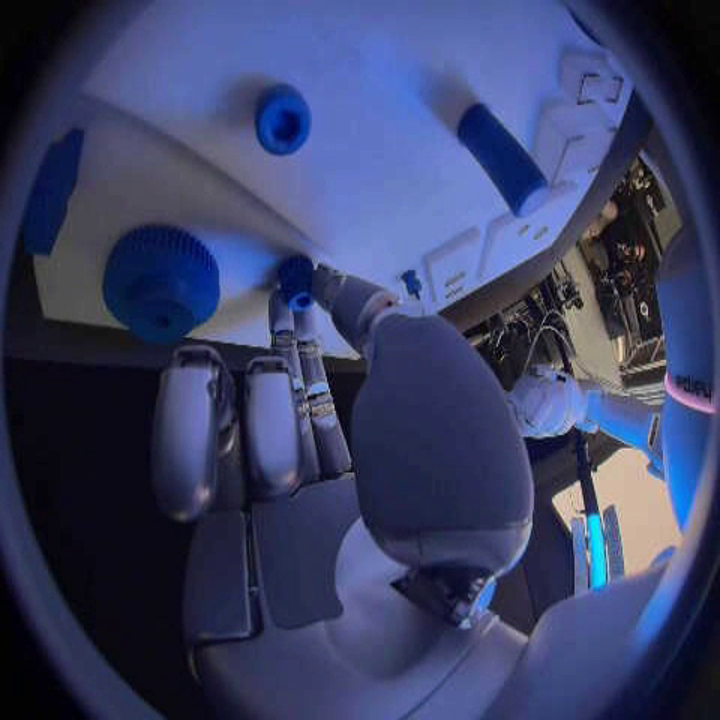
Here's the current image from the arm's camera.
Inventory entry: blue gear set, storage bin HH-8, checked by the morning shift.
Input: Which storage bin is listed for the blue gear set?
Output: The blue gear set is listed in storage bin HH-8.
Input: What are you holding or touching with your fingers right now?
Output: I'm gripping a small blue part between my fingertips.
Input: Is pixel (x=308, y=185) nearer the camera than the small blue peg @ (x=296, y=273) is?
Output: Yep
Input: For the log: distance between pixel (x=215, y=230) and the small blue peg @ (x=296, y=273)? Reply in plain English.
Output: Somewhere around 52 mm.
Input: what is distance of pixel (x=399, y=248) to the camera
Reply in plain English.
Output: It's roughly 137 mm from the lens.
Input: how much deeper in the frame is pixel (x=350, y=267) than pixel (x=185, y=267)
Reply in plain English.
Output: Roughly 72 mm farther from the camera.
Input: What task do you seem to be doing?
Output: Handling blue parts on a white surface
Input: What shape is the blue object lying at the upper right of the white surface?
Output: A long cylinder
